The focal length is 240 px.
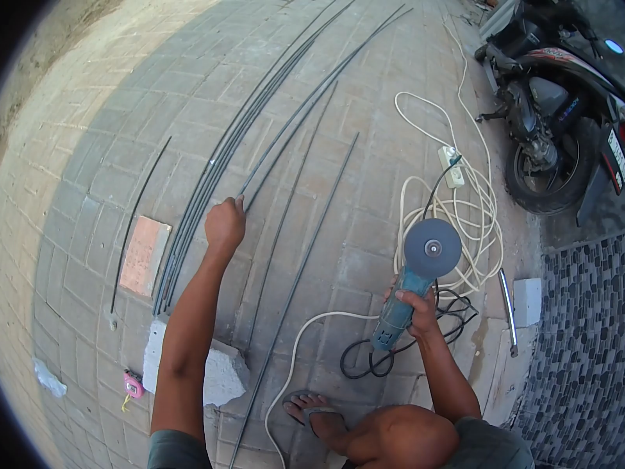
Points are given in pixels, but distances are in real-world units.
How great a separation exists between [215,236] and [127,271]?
34.5 cm

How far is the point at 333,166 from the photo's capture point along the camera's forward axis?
69.3 cm

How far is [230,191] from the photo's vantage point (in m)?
0.619

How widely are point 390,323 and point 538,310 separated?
886mm

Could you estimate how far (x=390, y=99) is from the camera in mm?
808

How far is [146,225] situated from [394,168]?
0.772m

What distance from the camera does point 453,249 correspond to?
34.8cm

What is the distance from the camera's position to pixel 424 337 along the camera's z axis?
1.294 feet

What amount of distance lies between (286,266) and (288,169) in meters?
0.271

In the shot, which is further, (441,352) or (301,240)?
(301,240)

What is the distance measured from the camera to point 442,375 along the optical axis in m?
0.348

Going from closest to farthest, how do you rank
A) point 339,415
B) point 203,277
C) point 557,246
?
1. point 203,277
2. point 339,415
3. point 557,246

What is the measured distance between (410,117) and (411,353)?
0.858 meters

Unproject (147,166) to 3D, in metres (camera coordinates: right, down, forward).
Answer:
(-0.514, -0.207, 0.593)

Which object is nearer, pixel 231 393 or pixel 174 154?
pixel 231 393

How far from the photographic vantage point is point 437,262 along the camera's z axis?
1.183 ft

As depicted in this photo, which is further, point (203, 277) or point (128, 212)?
point (128, 212)

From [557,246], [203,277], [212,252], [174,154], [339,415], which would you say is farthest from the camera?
[557,246]

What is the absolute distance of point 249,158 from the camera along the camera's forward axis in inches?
25.76

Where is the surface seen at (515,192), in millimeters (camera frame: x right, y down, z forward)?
(900, -197, 780)

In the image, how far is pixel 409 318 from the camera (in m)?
0.403

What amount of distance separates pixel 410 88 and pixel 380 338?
3.256 ft

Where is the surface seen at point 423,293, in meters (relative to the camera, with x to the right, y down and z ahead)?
(0.199, 0.108, 0.394)
